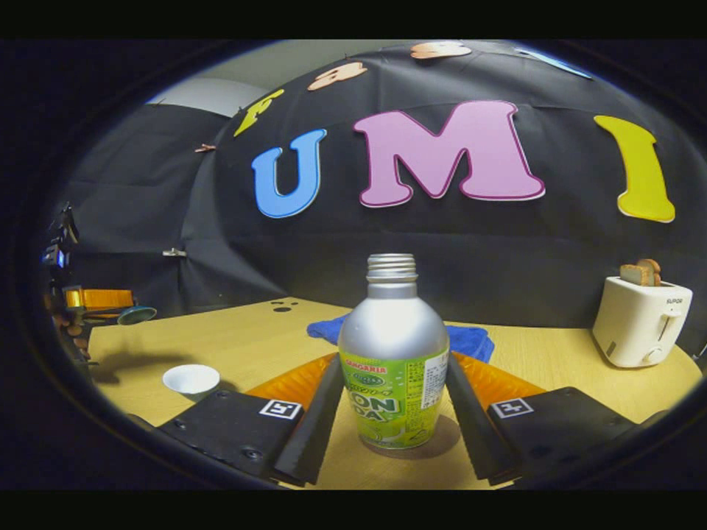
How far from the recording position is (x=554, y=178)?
0.945 feet

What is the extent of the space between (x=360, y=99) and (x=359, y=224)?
0.39 meters

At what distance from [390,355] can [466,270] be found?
389 millimetres

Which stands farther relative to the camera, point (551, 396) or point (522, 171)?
point (522, 171)

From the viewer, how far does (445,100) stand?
1.195 ft

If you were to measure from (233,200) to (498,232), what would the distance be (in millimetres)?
808

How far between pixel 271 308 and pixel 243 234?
0.28 meters

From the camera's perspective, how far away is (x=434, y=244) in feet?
1.50

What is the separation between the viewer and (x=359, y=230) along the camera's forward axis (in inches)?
21.39

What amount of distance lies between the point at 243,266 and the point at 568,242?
2.755 feet

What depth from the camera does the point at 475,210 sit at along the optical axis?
0.39 metres

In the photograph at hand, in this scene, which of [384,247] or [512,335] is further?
[384,247]

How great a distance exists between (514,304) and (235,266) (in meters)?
0.76

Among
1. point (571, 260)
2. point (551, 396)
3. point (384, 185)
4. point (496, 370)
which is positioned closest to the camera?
point (551, 396)

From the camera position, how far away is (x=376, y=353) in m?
0.11

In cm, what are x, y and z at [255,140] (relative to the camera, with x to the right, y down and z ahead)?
(-35.1, -46.8, 65.0)

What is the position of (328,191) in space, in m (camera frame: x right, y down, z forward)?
(-0.068, -0.206, 0.564)

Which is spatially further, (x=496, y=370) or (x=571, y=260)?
(x=571, y=260)

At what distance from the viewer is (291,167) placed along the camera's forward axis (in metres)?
0.60

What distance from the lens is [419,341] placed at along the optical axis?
107 mm

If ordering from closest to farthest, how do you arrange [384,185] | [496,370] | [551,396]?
[551,396] < [496,370] < [384,185]

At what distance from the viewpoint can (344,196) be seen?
544 millimetres

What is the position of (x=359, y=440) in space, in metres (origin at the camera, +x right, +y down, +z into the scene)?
(-0.005, 0.192, 0.170)
